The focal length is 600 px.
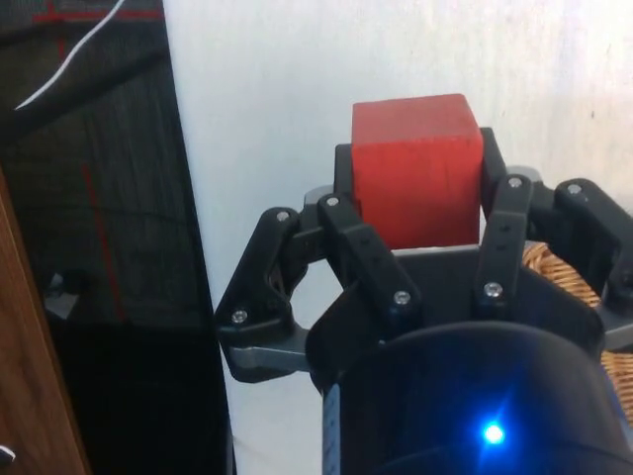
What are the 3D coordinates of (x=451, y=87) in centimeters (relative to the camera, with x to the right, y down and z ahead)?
(9.1, -11.0, 41.3)

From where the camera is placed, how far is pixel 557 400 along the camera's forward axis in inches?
4.16

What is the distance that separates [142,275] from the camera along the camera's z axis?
1.530m

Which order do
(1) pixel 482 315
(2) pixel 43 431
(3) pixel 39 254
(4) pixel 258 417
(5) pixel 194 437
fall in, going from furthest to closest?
(5) pixel 194 437, (3) pixel 39 254, (2) pixel 43 431, (4) pixel 258 417, (1) pixel 482 315

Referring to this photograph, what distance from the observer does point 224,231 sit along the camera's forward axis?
0.498m

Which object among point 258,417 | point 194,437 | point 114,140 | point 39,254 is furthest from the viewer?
point 194,437

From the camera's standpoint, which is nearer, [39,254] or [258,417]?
[258,417]

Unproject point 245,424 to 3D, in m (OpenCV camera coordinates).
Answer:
(-0.072, 0.175, 0.601)

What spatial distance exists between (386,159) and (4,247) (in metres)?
0.508

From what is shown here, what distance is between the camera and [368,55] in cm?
41.1

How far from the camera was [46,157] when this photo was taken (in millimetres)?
1411

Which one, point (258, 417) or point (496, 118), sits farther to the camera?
point (258, 417)

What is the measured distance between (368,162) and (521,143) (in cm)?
26.4

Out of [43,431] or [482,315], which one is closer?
[482,315]

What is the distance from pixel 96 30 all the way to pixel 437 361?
1.301 meters

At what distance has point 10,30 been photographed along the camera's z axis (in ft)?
4.205

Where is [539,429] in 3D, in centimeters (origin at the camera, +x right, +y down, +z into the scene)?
(3.7, 3.0, 10.1)

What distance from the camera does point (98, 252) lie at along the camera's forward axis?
1518 millimetres

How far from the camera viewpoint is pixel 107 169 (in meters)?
1.398

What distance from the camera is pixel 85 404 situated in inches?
69.84

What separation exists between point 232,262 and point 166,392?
1302mm

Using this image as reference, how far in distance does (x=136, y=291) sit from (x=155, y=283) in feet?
0.200

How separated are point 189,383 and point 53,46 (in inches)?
35.98
